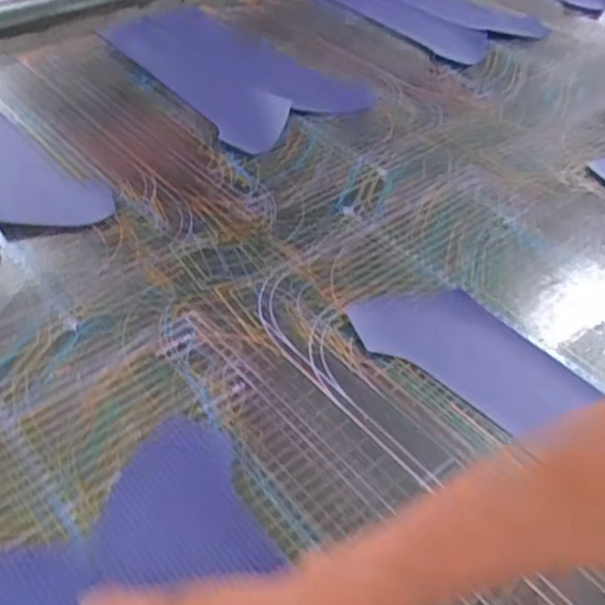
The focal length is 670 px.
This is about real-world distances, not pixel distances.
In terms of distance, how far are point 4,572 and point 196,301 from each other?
0.863 feet

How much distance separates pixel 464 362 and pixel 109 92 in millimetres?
583

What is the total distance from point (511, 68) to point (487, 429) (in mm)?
561

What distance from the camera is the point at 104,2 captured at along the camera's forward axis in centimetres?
103.6

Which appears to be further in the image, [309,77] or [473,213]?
[309,77]

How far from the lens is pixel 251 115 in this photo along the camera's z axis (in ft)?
2.801

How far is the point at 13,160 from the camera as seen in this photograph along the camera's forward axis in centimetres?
70.1

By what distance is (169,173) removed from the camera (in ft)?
2.394

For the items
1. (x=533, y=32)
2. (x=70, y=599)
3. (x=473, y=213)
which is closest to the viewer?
(x=70, y=599)

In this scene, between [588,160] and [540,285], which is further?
[588,160]

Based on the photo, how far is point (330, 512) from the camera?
45.7cm

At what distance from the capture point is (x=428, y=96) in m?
0.870

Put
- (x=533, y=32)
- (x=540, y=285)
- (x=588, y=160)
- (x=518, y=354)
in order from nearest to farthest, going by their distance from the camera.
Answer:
(x=518, y=354) < (x=540, y=285) < (x=588, y=160) < (x=533, y=32)

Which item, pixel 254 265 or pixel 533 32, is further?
pixel 533 32

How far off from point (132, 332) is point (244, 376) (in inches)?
4.21

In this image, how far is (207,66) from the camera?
90.2cm

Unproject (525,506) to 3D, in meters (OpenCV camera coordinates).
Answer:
(0.114, 0.104, 0.347)

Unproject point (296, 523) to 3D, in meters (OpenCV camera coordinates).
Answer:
(-0.005, 0.148, 0.450)

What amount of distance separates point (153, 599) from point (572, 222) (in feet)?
1.760

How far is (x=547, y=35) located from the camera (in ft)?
3.200

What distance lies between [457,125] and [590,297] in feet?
0.964

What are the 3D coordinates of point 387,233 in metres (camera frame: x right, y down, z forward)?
(0.084, -0.069, 0.668)

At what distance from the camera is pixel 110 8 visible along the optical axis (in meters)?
1.035
